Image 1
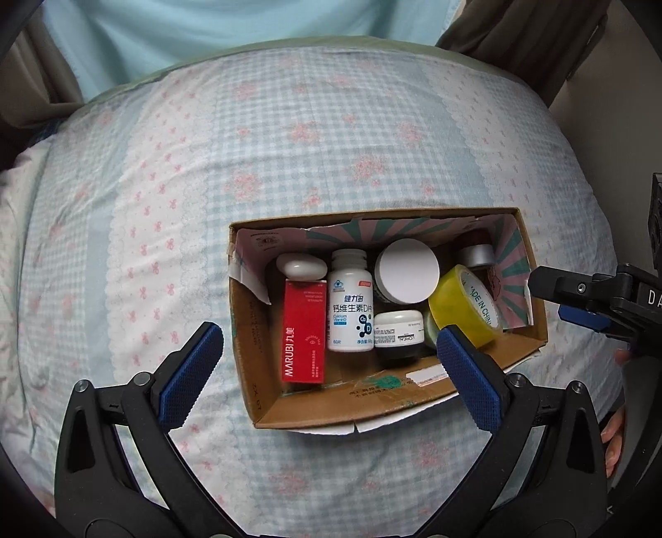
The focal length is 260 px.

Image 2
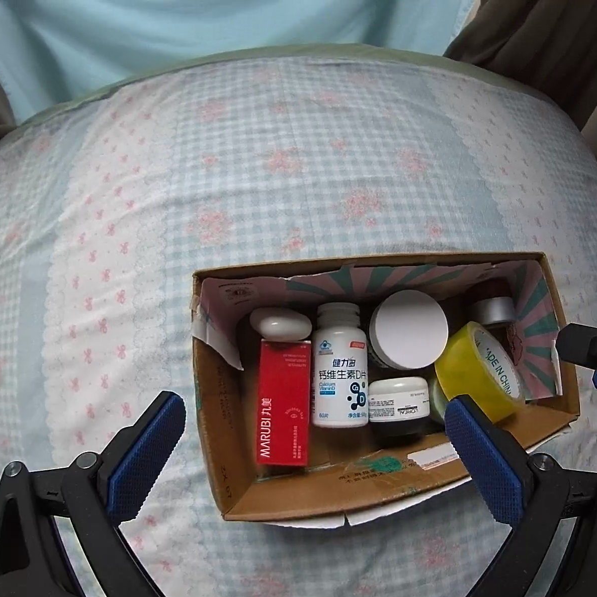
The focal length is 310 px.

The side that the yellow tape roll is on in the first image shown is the right.
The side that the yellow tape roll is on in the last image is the right.
